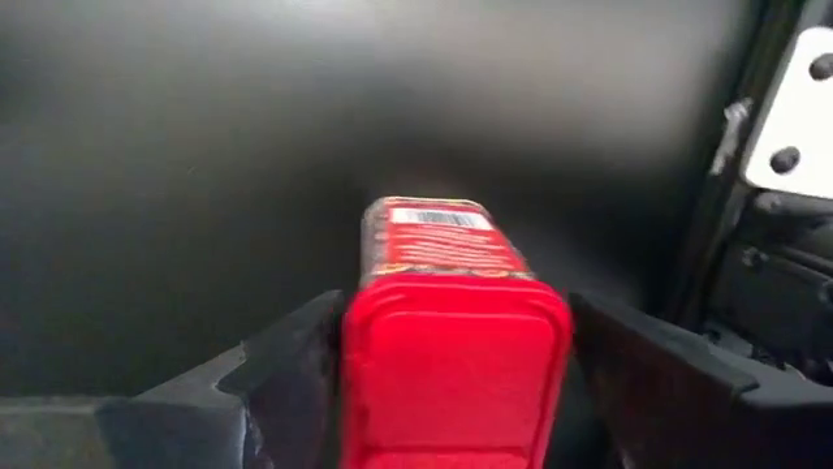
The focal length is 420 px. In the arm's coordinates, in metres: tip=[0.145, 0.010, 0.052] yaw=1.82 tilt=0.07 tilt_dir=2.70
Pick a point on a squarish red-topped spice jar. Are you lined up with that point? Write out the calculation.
Squarish red-topped spice jar: at (453, 341)
Where the gripper would land: (462, 309)
Offset right in the image ≈ -0.005 m
Offset up in the image ≈ 0.004 m
Image right, in the arm's axes = (cos(yaw), sin(yaw)) = (cos(1.82), sin(1.82)) = (-0.247, 0.969)
Image up, in the arm's axes = (-sin(yaw), cos(yaw)) = (-0.969, -0.247)
Move = offset right * image right + offset up * image up = -0.005 * (-0.247, 0.969) + 0.004 * (-0.969, -0.247) = (-0.003, -0.006) m
Target = tip + move = (0.145, 0.010) + (-0.003, -0.006) = (0.142, 0.004) m
Length of the move = sqrt((-0.003)^2 + (-0.006)^2) = 0.007 m
Lined up (within 0.02 m)? 0.007 < 0.02, so yes
